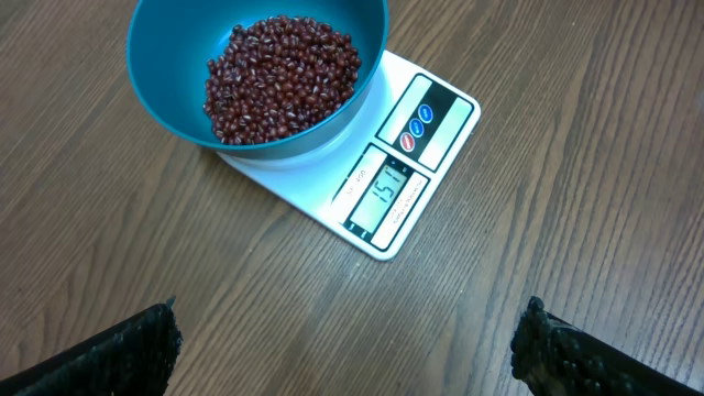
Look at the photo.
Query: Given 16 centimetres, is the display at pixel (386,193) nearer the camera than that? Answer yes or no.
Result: No
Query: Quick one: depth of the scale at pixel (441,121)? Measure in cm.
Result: 28.6 centimetres
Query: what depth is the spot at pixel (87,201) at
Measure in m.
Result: 0.317 metres
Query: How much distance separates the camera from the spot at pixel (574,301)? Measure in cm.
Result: 25.8 centimetres
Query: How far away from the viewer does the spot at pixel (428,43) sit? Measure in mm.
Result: 325 millimetres
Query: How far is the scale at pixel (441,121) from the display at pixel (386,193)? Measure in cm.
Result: 7.4 centimetres
